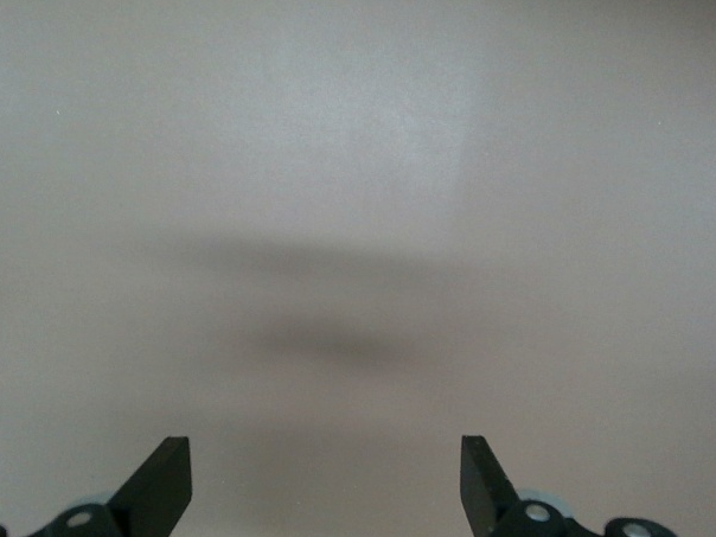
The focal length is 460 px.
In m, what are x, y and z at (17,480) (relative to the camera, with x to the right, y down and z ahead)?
(-0.371, 0.231, 0.492)

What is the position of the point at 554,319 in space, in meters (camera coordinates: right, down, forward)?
(0.203, 0.053, 0.475)

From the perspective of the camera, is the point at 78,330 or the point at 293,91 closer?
the point at 293,91

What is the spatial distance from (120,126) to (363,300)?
0.28 metres

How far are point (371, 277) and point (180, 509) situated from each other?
1.093 ft

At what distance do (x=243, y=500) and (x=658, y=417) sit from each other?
467mm

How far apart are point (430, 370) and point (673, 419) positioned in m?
0.28

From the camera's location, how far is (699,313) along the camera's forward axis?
47.9 cm

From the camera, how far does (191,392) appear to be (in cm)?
47.9

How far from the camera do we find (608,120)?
17.29 inches

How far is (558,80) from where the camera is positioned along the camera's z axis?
1.413 ft

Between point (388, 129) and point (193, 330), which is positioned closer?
point (388, 129)

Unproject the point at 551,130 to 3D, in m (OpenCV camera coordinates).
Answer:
(0.186, -0.132, 0.440)

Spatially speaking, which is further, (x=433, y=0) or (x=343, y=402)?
(x=343, y=402)

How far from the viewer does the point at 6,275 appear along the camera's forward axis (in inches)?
17.74

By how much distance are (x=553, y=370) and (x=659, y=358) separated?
11.6 centimetres

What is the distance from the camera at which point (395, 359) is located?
478 millimetres

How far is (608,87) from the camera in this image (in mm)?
433

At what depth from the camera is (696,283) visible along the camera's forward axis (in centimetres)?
47.3

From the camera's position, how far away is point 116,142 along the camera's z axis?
43.1 cm

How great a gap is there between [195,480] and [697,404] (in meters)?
0.56
